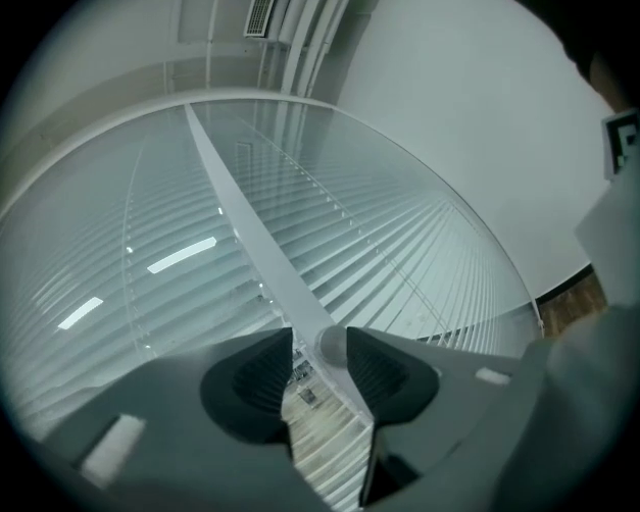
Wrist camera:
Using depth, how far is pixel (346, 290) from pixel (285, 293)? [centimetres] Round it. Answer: roughly 8 centimetres
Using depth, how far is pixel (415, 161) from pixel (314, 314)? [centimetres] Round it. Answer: roughly 81 centimetres
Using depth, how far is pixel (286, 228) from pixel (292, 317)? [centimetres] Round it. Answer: roughly 12 centimetres
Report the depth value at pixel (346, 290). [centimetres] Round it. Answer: roughly 17 centimetres
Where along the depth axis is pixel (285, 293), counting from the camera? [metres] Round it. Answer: roughly 0.12 metres
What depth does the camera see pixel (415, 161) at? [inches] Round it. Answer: roughly 23 inches
